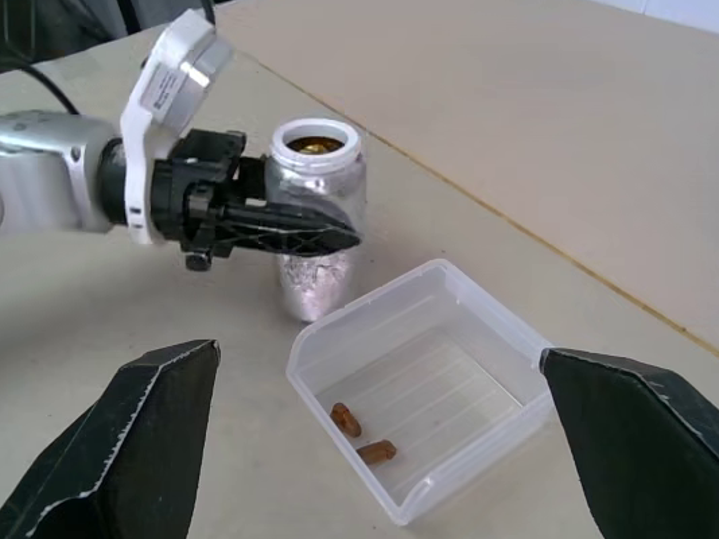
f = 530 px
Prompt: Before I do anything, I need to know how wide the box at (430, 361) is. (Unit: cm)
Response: About 11.0 cm, judging by the image.

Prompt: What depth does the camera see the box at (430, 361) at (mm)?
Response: The depth is 295 mm.

